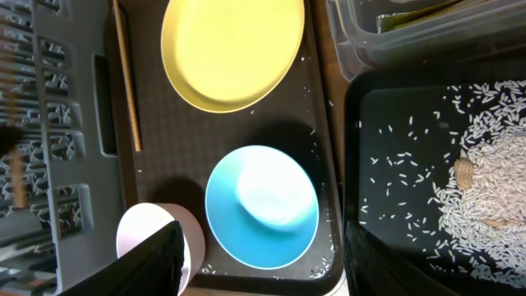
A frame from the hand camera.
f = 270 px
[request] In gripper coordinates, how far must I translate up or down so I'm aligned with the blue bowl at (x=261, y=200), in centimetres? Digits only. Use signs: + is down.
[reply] 10.8
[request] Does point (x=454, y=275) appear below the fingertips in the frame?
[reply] yes
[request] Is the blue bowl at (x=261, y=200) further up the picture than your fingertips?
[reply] yes
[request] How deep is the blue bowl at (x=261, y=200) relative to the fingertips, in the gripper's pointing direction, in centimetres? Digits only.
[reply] 17.6
